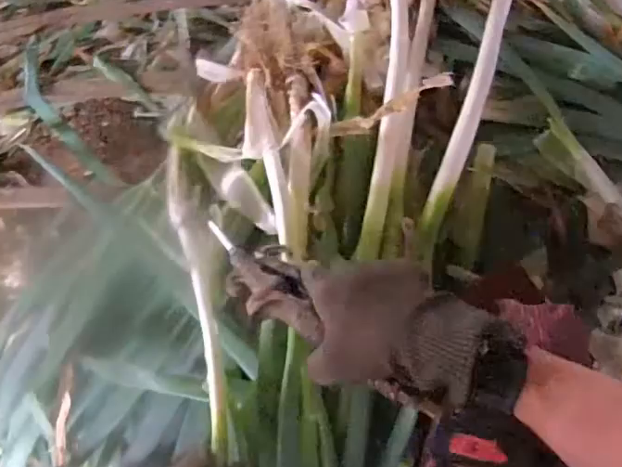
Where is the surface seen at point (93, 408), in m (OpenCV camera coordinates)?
(-0.234, 0.189, 0.565)

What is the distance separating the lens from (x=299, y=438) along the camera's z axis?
0.47 metres

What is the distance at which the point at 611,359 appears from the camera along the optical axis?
704 mm

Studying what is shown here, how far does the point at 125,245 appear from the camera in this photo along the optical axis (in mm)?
617

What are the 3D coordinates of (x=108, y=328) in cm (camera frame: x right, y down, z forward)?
(-22.0, 10.2, 58.6)

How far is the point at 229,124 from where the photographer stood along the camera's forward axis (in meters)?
0.68

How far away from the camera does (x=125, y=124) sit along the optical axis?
1.12 m

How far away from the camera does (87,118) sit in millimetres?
1114

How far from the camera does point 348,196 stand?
60.9 cm

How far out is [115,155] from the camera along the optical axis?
1.09 meters

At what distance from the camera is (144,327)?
0.57 m
